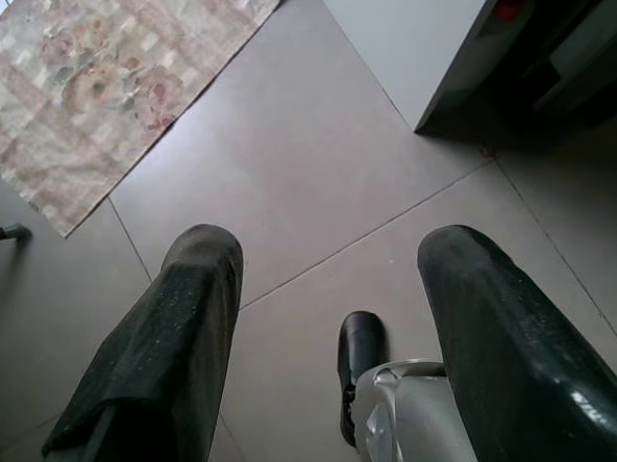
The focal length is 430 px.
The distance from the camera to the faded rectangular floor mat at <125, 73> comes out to 73 cm.
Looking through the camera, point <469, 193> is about 67 cm away.
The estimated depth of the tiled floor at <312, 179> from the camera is 69 cm.
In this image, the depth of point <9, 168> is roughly 72 cm.
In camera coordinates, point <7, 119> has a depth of 73 cm.
